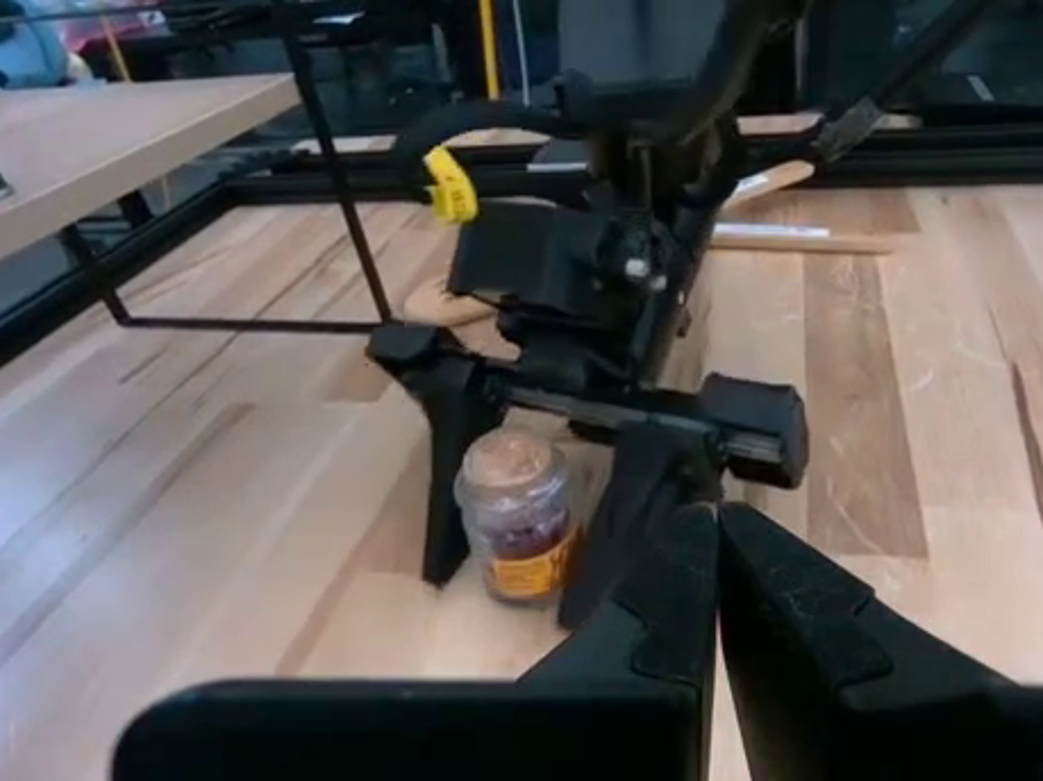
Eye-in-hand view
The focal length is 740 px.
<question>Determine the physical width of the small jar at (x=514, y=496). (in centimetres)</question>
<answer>3.7cm</answer>
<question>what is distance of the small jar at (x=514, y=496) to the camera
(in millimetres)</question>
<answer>252mm</answer>
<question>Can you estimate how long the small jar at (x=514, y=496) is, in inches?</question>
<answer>2.6in</answer>
